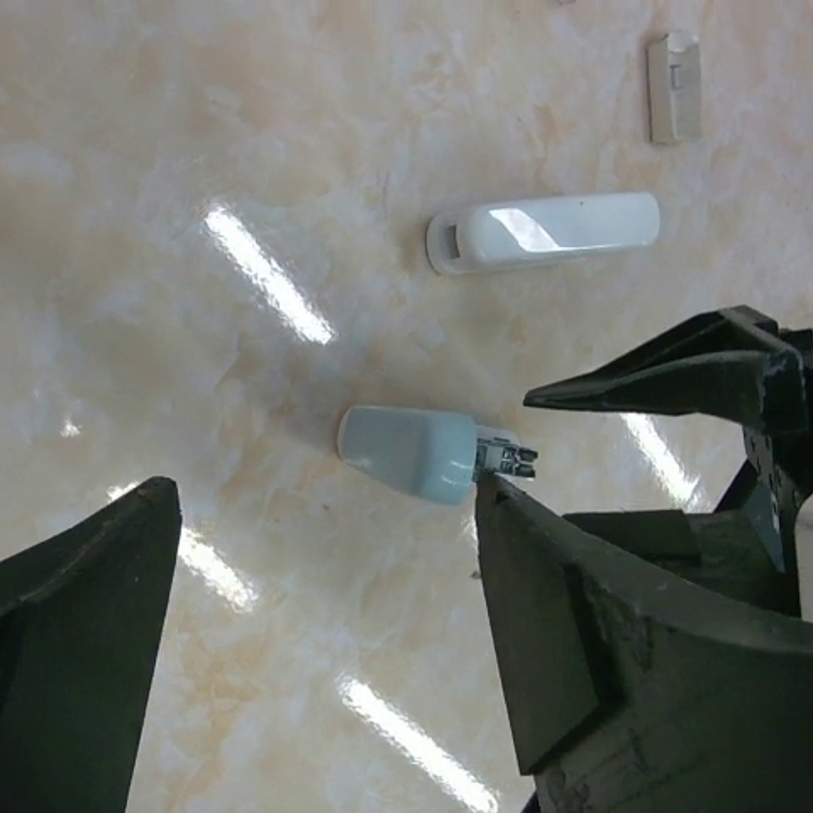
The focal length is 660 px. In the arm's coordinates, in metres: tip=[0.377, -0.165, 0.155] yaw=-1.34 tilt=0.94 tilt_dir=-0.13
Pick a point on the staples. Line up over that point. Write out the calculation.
Staples: pixel (673, 87)
Going straight down, the gripper lands at: (183, 448)
Gap right in the image ≈ 0.280 m
Gap up in the image ≈ 0.198 m
Image right, in the arm's axes = (cos(yaw), sin(yaw)) = (cos(-1.34), sin(-1.34)) = (0.229, -0.973)
Image up, in the arm's axes = (-sin(yaw), cos(yaw)) = (0.973, 0.229)
Move = gap right × image right + gap up × image up = 0.280 × (0.229, -0.973) + 0.198 × (0.973, 0.229) = (0.257, -0.227) m
Target = tip + move = (0.377, -0.165) + (0.257, -0.227) = (0.634, -0.392) m
Distance to move = √(0.257² + (-0.227)²) = 0.343 m
Lined up to begin with (within 0.02 m)? 0.343 ≥ 0.02, so no
